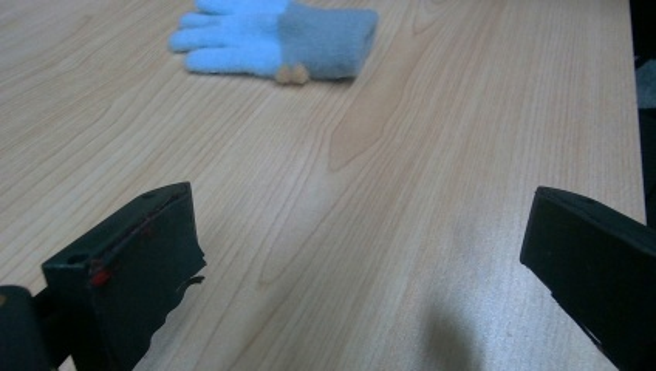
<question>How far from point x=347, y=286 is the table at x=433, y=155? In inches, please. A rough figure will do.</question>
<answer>Straight line: 3 in.</answer>
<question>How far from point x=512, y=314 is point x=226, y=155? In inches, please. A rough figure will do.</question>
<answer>Straight line: 5 in.</answer>
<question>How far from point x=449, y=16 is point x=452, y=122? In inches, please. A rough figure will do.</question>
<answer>Straight line: 4 in.</answer>
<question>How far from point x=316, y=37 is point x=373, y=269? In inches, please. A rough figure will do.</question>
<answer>Straight line: 5 in.</answer>
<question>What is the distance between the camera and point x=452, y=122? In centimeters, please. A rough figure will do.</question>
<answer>Roughly 17 cm from the viewpoint.</answer>
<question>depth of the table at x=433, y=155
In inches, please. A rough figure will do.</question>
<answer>The camera is 6 in from the table at x=433, y=155.</answer>
